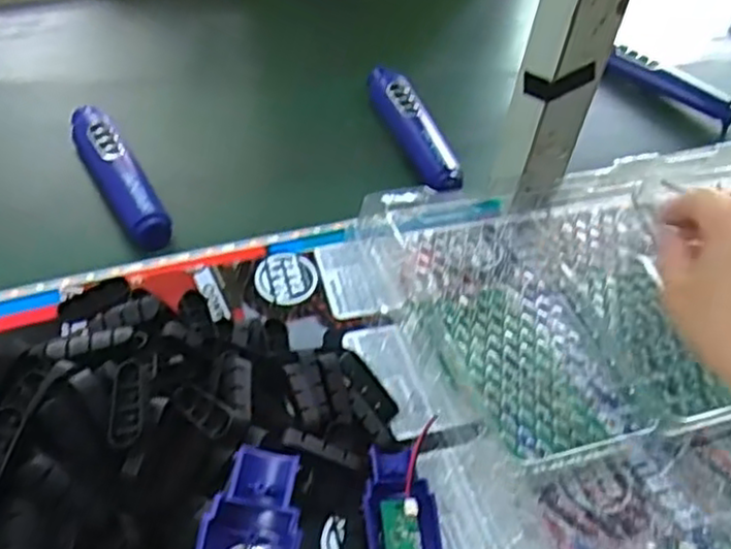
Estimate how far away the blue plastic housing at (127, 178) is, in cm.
58.5
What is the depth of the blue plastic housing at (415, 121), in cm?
65.5
